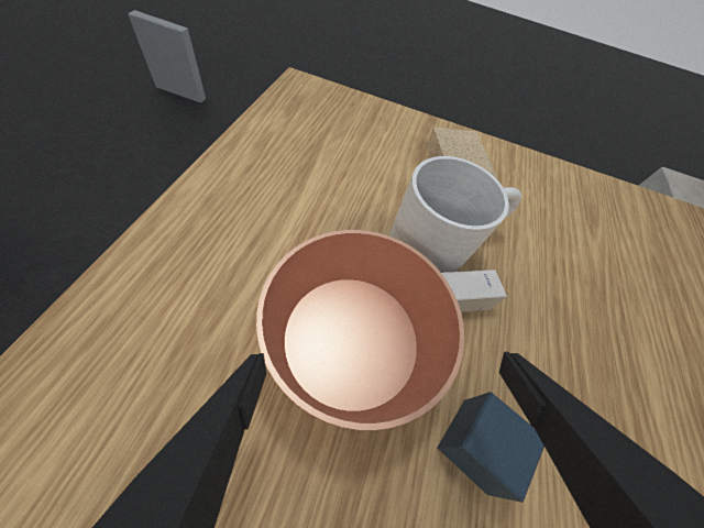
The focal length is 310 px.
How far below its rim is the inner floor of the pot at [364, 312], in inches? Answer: 2
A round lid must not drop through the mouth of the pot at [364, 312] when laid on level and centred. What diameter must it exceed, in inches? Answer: 5
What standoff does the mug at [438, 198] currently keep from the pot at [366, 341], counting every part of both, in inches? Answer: 1
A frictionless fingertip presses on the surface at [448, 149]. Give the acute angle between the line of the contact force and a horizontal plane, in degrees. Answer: 89
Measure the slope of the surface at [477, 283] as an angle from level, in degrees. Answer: 0
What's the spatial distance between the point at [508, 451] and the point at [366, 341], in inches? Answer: 4
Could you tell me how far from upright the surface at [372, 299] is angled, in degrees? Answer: 90
